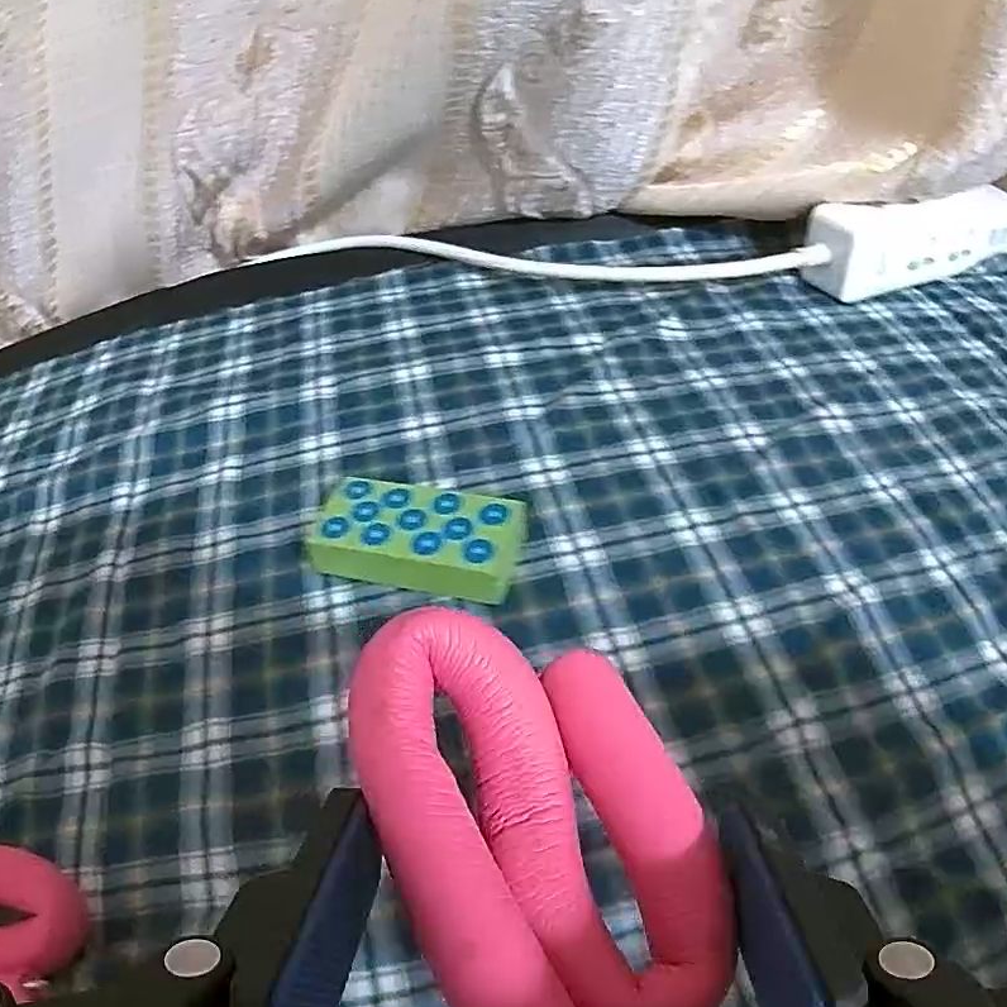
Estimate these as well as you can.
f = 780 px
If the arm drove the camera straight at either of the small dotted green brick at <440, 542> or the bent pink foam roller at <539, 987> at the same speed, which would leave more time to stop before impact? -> the small dotted green brick
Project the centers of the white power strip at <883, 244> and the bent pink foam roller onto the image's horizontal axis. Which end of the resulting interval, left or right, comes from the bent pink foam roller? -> left
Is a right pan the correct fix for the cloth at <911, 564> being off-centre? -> yes
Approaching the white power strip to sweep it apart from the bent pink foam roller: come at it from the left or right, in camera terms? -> left
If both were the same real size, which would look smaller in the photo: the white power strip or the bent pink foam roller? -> the white power strip
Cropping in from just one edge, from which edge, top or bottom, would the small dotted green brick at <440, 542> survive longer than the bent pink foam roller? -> bottom
